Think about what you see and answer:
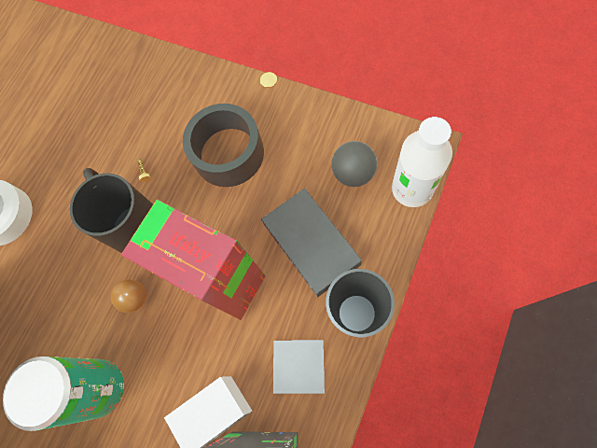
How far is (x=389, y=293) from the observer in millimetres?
458

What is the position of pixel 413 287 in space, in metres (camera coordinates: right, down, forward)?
(0.344, 0.188, 1.386)

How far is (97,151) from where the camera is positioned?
0.647 m

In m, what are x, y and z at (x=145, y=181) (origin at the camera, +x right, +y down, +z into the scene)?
(-0.206, -0.057, 0.625)

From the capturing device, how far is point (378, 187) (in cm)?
59.4

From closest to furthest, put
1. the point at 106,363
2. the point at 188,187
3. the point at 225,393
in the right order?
the point at 225,393 → the point at 106,363 → the point at 188,187

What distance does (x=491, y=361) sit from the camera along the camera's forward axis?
130.5cm

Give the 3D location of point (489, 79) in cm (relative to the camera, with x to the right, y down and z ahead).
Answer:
(64.6, -48.8, 157.2)

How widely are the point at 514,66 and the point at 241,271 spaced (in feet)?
4.866

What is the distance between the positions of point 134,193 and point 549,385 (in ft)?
2.899

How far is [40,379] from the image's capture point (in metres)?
0.437

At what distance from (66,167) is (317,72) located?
3.820ft

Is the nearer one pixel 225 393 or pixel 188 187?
pixel 225 393

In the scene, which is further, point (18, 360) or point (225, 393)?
point (18, 360)

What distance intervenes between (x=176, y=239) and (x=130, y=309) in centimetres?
17.8

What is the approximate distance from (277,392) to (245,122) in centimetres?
33.0

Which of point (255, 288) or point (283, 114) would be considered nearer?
point (255, 288)

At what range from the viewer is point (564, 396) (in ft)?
2.821

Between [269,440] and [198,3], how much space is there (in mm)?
1733

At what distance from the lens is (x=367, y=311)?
54.5 centimetres

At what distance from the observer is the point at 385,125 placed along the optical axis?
62.0 cm

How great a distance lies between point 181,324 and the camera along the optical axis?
564mm

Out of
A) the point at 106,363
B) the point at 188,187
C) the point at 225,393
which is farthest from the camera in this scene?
the point at 188,187
